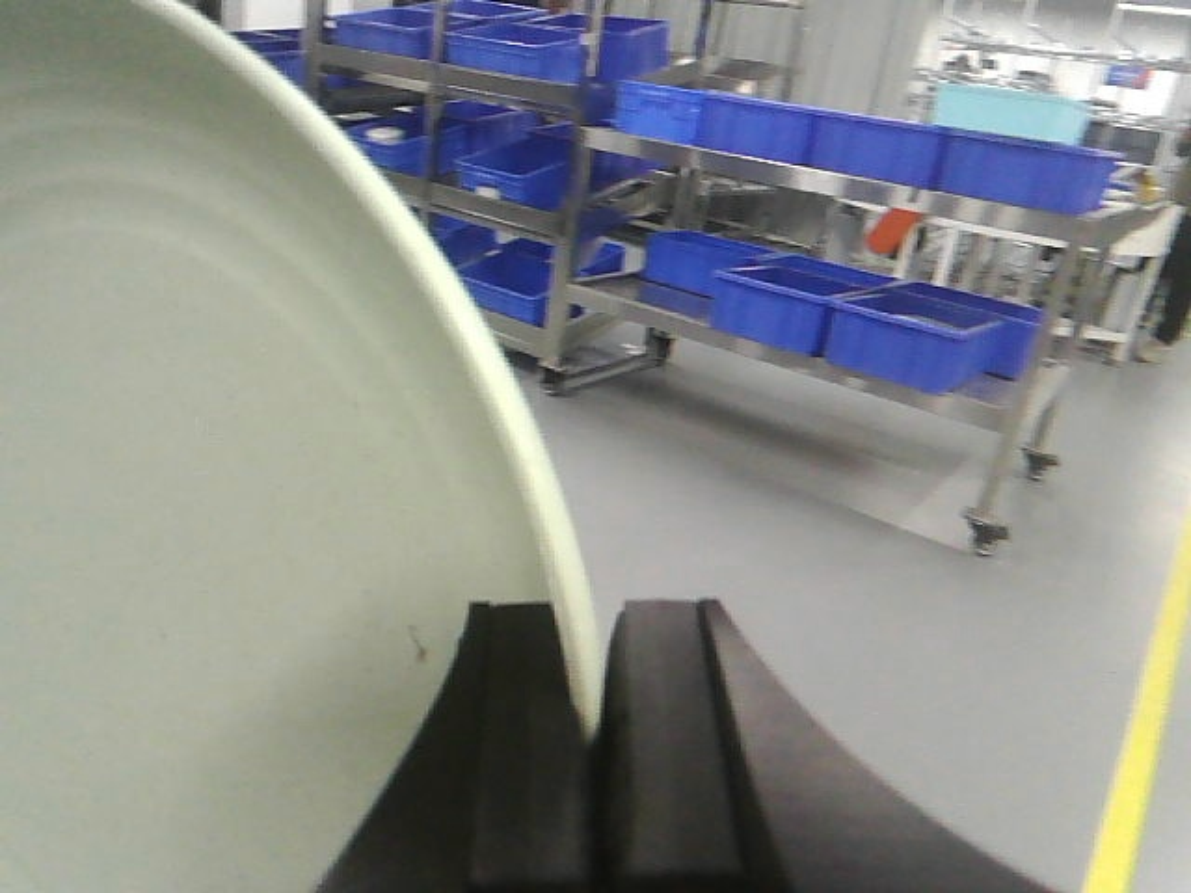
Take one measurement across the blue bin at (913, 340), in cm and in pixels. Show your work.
Actual span ≈ 42.8 cm
Opposite edges: (832, 318), (986, 360)
Apparent span = √((986 - 832)² + (360 - 318)²) = 160 px
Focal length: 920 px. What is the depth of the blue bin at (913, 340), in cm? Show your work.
Distance = focal length × actual span / apparent span = 920 × 42.8 / 160 = 246.1 cm
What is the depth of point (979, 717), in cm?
173.3
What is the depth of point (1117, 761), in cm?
164.4
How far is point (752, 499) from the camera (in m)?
2.487
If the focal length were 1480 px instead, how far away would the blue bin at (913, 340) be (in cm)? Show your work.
Distance = focal length × actual span / apparent span = 1480 × 42.8 / 160 = 395.9 cm
